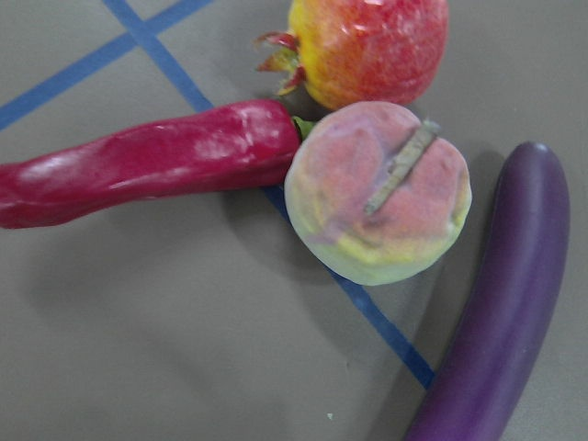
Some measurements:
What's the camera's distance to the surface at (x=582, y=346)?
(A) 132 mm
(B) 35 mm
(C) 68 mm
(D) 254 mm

D

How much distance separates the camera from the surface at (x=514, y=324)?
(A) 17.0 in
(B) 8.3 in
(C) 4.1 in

B

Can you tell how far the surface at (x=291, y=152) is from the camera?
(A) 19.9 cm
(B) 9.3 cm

A

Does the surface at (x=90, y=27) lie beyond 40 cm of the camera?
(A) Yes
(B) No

B

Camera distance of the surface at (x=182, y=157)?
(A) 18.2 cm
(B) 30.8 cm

A

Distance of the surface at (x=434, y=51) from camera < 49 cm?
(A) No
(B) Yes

B

